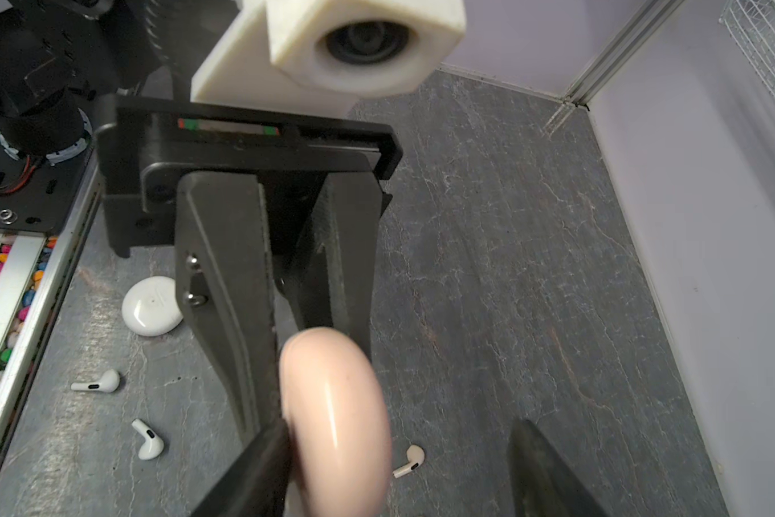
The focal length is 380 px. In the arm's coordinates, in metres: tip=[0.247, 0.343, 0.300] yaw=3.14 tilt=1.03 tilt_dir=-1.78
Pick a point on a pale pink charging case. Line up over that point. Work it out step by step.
Pale pink charging case: pixel (333, 400)
Spot straight below the gripper: (285, 457)
Gap right in the image ≈ -0.016 m (measured in the arm's xy plane; from this camera angle, the point appears right of the landing spot)
Gap up in the image ≈ 0.007 m
Image right, in the arm's axes = (cos(yaw), sin(yaw)) = (cos(3.14), sin(3.14)) = (-1.000, 0.002)
Image up, in the arm's axes = (-sin(yaw), cos(yaw)) = (-0.002, -1.000)
Move = gap right · image right + gap up · image up = -0.016 · (-1.000, 0.002) + 0.007 · (-0.002, -1.000) = (0.016, -0.007) m
New position = tip + move = (0.247, 0.343) + (0.016, -0.007) = (0.263, 0.336) m
Length of the move = √(0.016² + (-0.007)²) = 0.017 m
Lined up before the move (within 0.02 m)? 0.017 < 0.02, so yes
